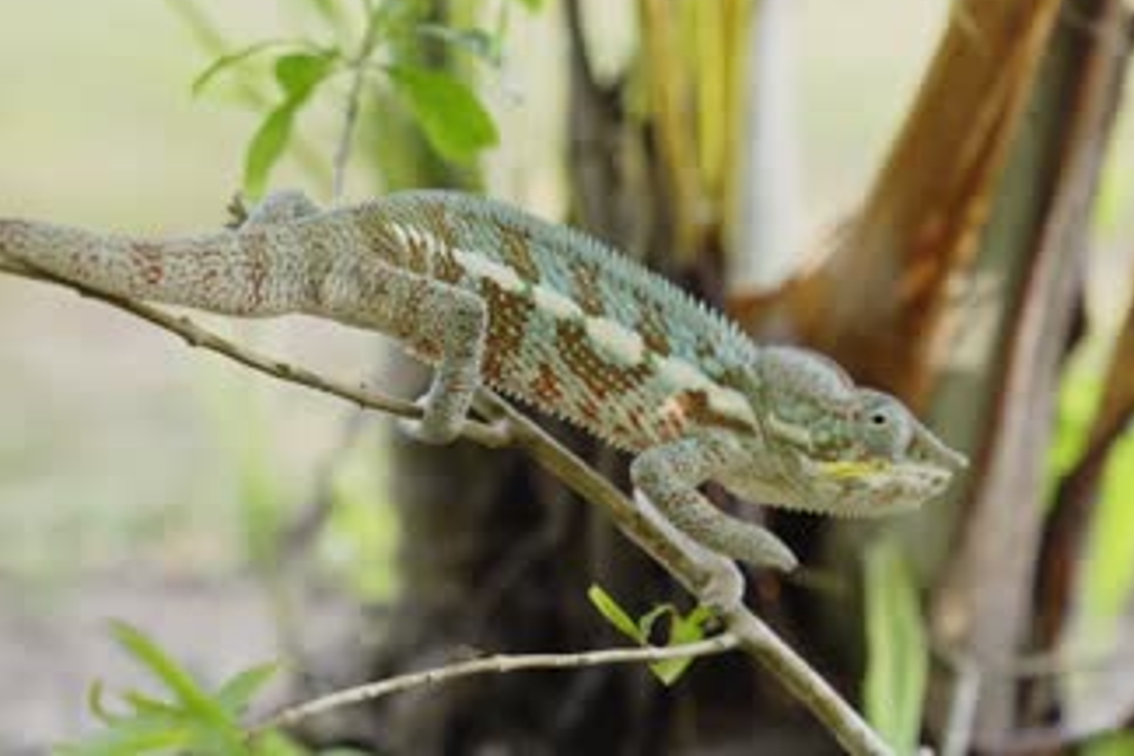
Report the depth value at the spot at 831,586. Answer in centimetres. 104.2
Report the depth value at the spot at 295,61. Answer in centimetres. 77.2
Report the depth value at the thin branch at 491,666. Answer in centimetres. 69.7
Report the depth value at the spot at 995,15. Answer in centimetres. 81.8
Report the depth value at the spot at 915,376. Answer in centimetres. 98.4
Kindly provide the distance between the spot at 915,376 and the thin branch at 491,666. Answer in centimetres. 31.4
